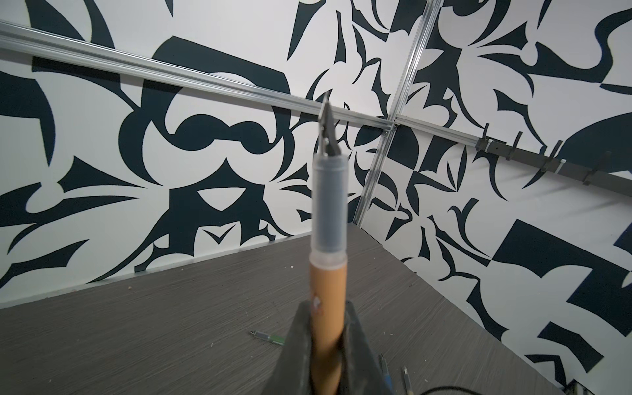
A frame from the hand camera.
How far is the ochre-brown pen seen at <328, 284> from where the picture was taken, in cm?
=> 6.7 cm
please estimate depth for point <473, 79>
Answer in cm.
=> 67.7 cm
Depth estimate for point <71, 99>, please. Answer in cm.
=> 35.1 cm
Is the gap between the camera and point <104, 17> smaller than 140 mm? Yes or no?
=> no
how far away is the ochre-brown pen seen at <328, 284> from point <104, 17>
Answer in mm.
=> 508 mm
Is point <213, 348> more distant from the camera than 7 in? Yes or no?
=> yes
